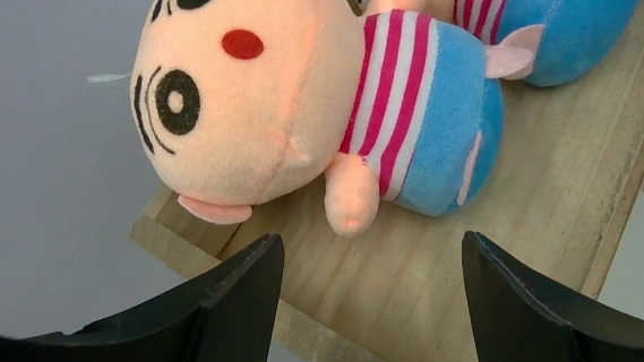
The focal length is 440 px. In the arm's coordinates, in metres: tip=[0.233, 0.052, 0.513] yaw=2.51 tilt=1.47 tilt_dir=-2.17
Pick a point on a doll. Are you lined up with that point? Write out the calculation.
Doll: at (267, 89)
Going straight down, the gripper lands at: (425, 311)
Offset right in the picture ≈ -0.027 m
Offset up in the picture ≈ 0.051 m
Picture right, in the arm's axes = (cos(yaw), sin(yaw)) = (cos(2.51), sin(2.51)) = (-0.807, 0.590)
Picture up, in the arm's axes = (-sin(yaw), cos(yaw)) = (-0.590, -0.807)
Move = offset right · picture right + offset up · picture up = -0.027 · (-0.807, 0.590) + 0.051 · (-0.590, -0.807) = (-0.008, -0.057) m
Goal = tip + move = (0.233, 0.052) + (-0.008, -0.057) = (0.225, -0.005) m
Distance to move = √((-0.008)² + (-0.057)²) = 0.058 m
Lined up (within 0.02 m)? 0.058 ≥ 0.02, so no
